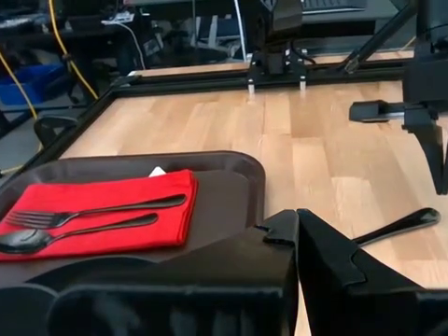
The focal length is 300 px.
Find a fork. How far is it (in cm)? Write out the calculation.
Pixel: (35, 219)
Edges: (8, 222), (180, 204)
Apparent size = sqrt((180 - 8)**2 + (222 - 204)**2) = 173 px
Real size ~ 21.3 cm
Distance from the camera = focal length * real size / apparent size = 300 * 21.3 / 173 = 36.9 cm
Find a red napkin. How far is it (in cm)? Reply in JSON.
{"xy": [45, 197], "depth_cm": 39.7}
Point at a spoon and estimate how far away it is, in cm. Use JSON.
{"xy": [24, 242], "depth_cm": 33.6}
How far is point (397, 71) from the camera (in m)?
0.614
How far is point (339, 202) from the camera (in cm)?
37.1
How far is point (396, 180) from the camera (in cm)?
39.0
